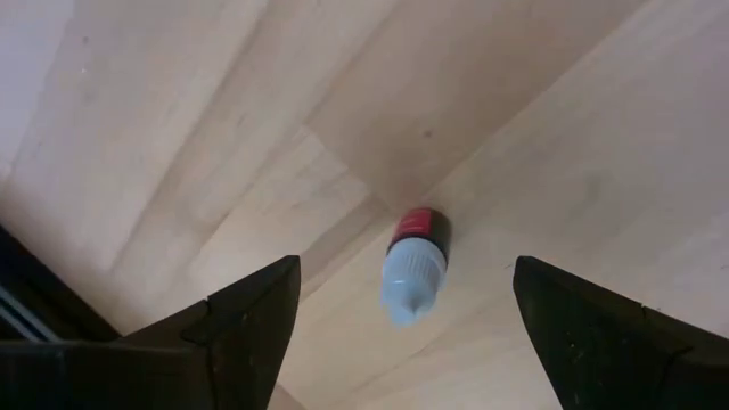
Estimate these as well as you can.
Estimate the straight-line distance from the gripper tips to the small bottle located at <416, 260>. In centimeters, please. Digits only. 0.9
